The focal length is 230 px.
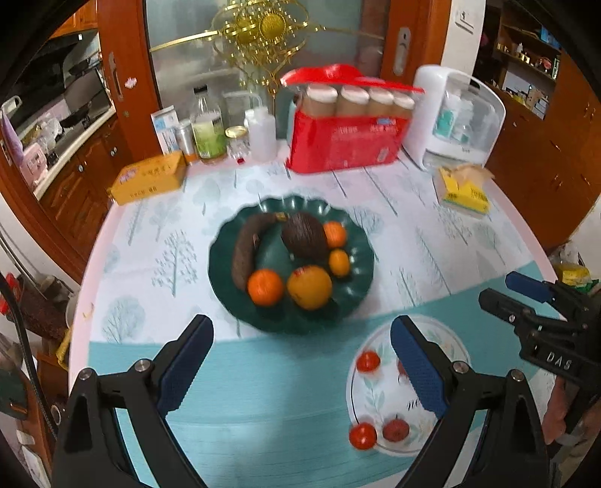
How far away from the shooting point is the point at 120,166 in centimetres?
127.7

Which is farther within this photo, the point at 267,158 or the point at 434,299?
the point at 267,158

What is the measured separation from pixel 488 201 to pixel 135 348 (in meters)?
0.742

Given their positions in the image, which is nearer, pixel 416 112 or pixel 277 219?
pixel 277 219

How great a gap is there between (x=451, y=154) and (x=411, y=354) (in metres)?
0.570

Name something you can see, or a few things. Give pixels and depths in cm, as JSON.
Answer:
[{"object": "dark green plate", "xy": [360, 285], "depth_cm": 30.9}, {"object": "yellow box", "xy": [148, 180], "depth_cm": 40.6}, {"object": "yellow tissue pack", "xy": [464, 189], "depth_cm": 40.4}, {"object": "large yellow-orange fruit", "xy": [309, 287], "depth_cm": 27.3}, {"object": "white organizer box", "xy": [456, 120], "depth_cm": 43.8}, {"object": "dark avocado", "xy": [304, 240], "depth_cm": 31.0}]

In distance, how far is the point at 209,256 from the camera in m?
0.318

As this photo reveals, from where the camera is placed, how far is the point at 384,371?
256 mm

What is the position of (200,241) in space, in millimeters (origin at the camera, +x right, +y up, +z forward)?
(-167, 21, 366)

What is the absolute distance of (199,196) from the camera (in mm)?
435

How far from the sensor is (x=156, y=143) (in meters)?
0.485

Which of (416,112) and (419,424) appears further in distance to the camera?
(416,112)

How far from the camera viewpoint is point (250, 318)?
27.4 centimetres

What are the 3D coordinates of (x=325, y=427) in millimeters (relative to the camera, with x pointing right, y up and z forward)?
(32, -204, 216)

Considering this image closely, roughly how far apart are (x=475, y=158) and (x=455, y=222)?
0.232 meters

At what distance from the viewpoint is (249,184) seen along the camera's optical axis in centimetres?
45.7

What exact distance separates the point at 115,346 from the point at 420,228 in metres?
0.569

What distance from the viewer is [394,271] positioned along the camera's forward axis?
344 millimetres
